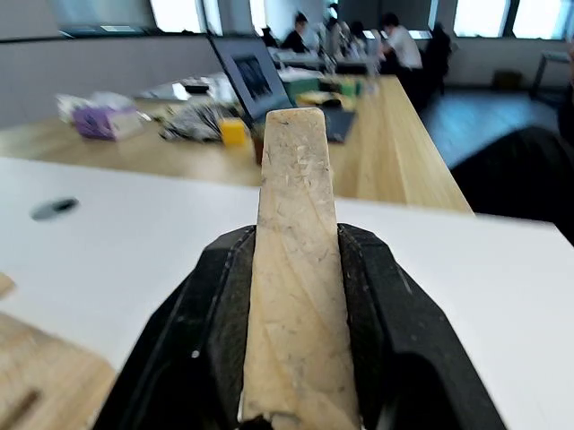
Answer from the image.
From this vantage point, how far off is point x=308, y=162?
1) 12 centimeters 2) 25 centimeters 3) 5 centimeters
1)
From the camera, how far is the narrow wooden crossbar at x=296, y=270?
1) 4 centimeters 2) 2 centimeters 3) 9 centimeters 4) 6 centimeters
3)
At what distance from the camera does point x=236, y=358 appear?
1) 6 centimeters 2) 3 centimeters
1)
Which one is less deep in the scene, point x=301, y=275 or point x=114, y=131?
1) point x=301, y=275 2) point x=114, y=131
1)
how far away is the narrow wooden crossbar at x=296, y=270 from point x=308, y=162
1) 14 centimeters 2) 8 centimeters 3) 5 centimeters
3)
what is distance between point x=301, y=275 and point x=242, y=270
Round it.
2 centimeters.
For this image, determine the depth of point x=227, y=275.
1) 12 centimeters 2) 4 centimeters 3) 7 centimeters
3)
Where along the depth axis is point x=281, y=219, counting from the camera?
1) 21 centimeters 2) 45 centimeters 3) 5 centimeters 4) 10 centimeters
4)
